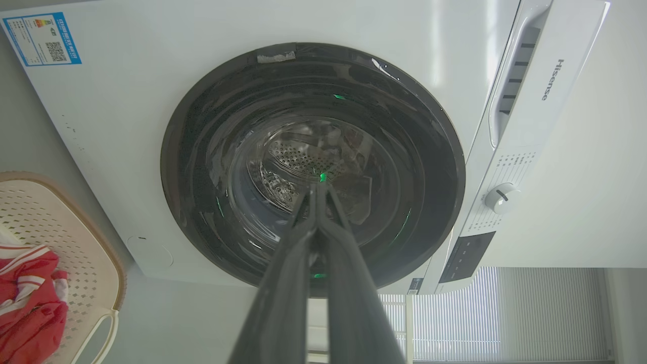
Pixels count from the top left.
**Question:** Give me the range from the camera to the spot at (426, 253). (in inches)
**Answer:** around 17.7 inches

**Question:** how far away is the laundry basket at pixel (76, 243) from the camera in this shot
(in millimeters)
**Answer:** around 367 millimeters

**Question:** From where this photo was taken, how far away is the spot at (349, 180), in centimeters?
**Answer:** around 46.3 centimeters

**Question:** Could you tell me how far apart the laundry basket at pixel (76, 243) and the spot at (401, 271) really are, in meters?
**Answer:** around 0.549 meters

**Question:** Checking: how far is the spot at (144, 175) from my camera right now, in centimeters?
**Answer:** around 45.9 centimeters

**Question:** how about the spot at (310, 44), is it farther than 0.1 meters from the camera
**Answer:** yes

